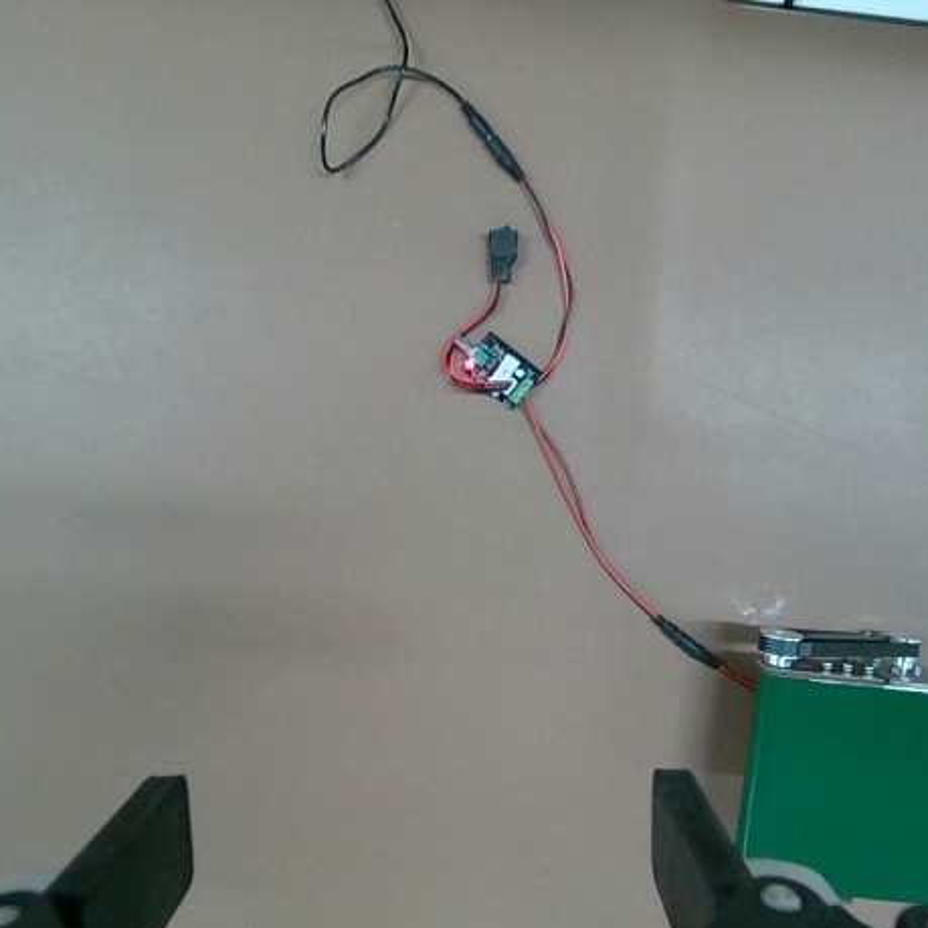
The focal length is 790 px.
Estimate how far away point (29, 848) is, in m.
0.609
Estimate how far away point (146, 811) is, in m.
0.132
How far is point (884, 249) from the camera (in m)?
0.564
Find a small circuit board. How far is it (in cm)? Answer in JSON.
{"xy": [502, 364], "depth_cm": 56.5}
